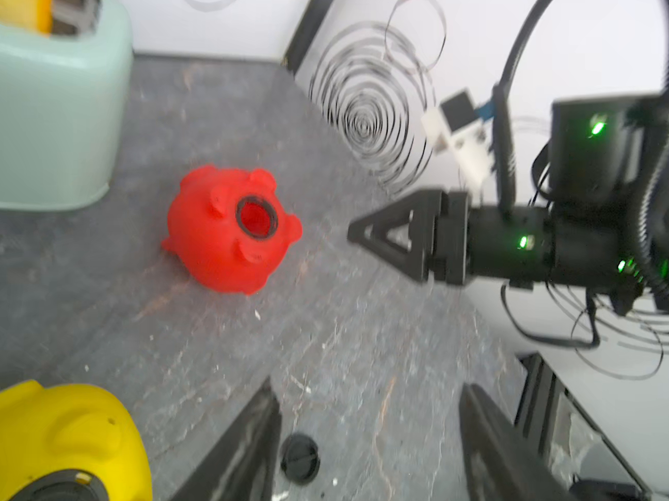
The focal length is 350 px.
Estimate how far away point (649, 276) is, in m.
0.207
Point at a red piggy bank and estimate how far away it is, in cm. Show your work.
Position in the image: (231, 228)
Opposite edges: (180, 186), (279, 262)
Apparent size = √((279 - 180)² + (262 - 186)²) = 125 px
True size ≈ 11.1 cm
Depth = focal length × true size / apparent size = 350 × 11.1 / 125 = 31.1 cm
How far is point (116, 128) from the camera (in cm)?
30.0
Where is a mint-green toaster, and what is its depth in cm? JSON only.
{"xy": [0, 101], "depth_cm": 22.5}
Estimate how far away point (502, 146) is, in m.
0.230
